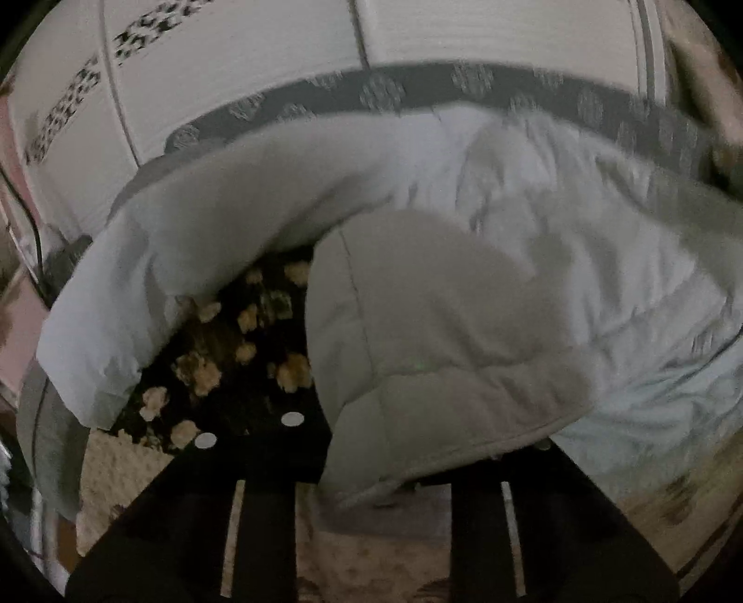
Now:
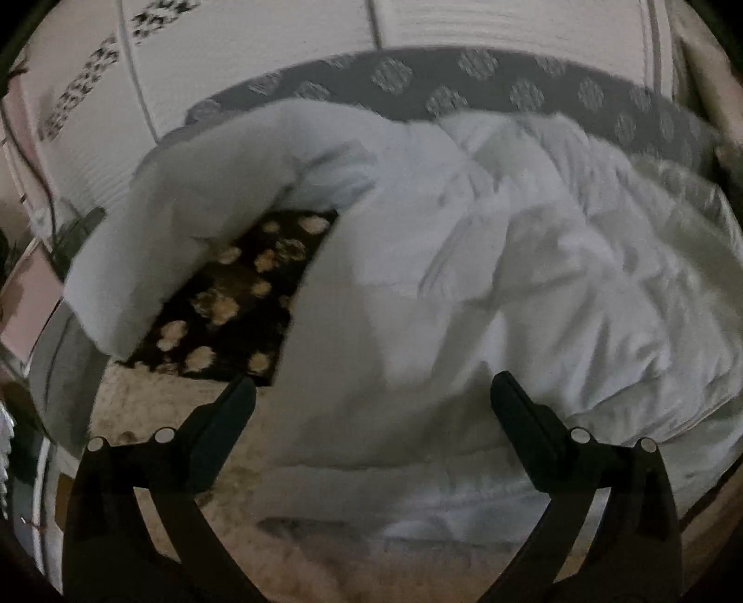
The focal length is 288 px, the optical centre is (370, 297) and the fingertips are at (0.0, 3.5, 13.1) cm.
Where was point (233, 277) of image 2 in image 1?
[215, 338]
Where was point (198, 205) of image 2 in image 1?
[174, 257]
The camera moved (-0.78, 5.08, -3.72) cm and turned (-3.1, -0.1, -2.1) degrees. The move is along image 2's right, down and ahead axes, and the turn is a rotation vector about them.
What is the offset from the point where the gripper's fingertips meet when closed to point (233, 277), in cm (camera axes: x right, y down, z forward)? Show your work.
Same point in image 1: (215, 338)
Lens distortion: too large to triangulate
Estimated depth ≈ 26.0 cm
Right of the camera ≈ -13.5 cm
Down from the camera ≈ -2.0 cm
From the fingertips = (right, down, depth) − fingertips = (-13.5, -2.0, 26.0) − (0.0, 3.5, 13.1) = (-13.5, -5.5, 12.9) cm
Between the fingers? no
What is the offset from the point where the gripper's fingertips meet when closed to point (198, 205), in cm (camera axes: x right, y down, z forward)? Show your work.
Same point in image 1: (174, 257)
Lens distortion: too large to triangulate
Estimated depth ≈ 26.4 cm
Right of the camera ≈ -19.1 cm
Down from the camera ≈ -10.2 cm
From the fingertips = (right, down, depth) − fingertips = (-19.1, -10.2, 26.4) − (0.0, 3.5, 13.1) = (-19.1, -13.7, 13.3) cm
Between the fingers? no
